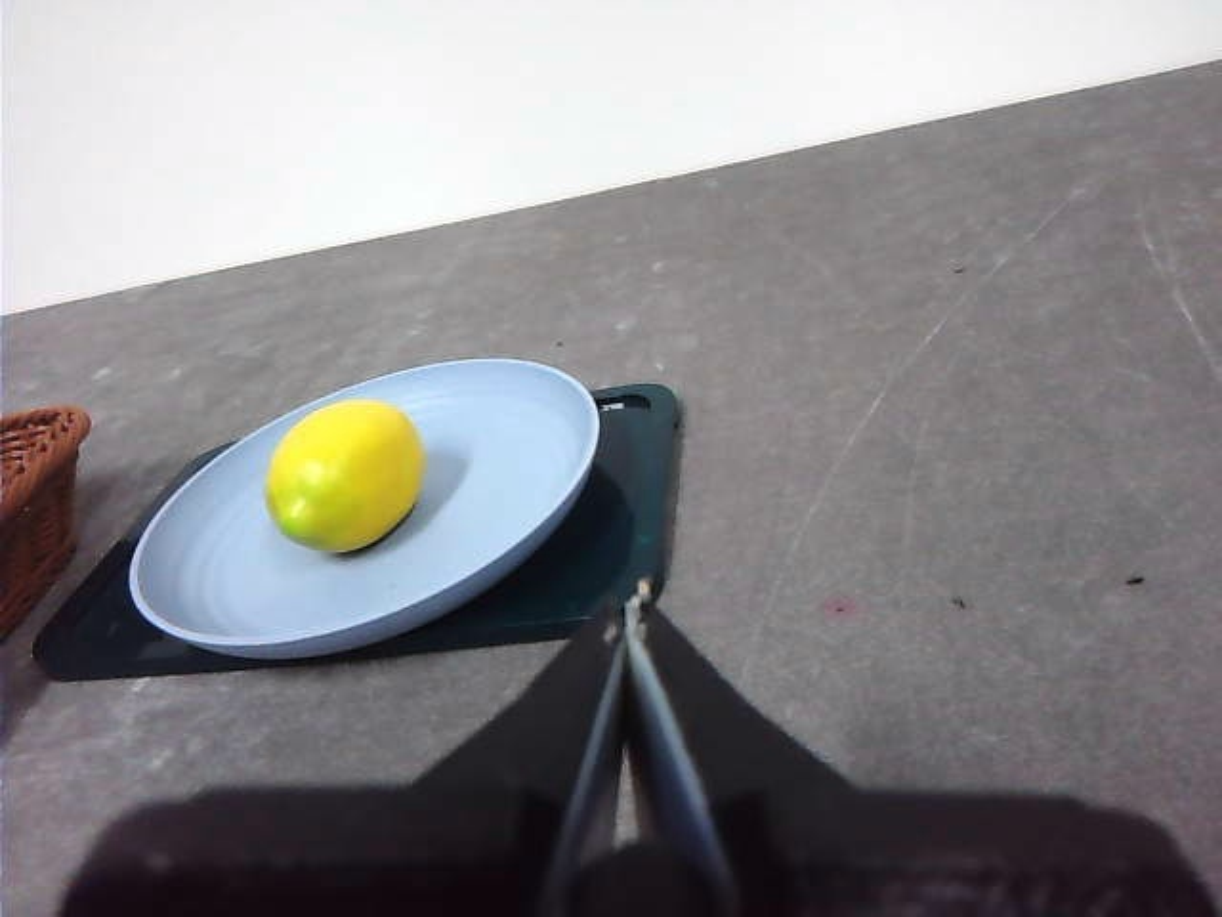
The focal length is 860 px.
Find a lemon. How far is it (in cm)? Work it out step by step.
Location: (346, 472)
Edges: (268, 475), (422, 475)
Span in pixels = 422 - 268 = 154 px
True span: about 6.0 cm
Depth = focal length * true span / span in pixels = 860 * 6.0 / 154 = 33.5 cm
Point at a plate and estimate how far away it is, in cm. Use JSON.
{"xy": [506, 428], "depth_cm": 40.6}
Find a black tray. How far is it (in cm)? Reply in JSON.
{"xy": [613, 543], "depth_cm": 33.0}
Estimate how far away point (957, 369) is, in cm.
38.5
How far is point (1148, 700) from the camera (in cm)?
23.2
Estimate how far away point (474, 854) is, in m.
0.05
